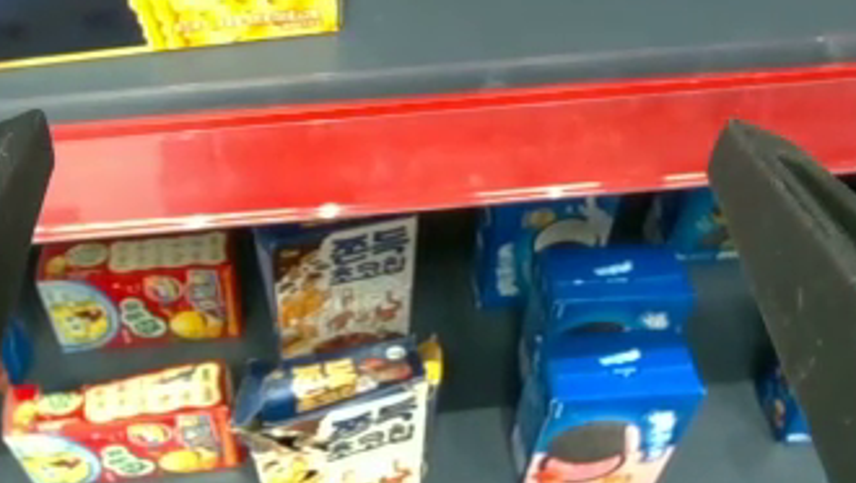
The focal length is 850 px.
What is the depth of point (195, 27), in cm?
29.7
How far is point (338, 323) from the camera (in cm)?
63.6
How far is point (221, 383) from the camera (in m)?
0.575
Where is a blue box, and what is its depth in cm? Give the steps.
Pixel: (605, 411)
Endpoints: (514, 423), (690, 418)
Apparent size = √((690 − 514)² + (423 − 418)²) = 176 px
Real size ≈ 11.3 cm
Depth = focal length × real size ÷ apparent size = 850 × 11.3 ÷ 176 = 54.6 cm
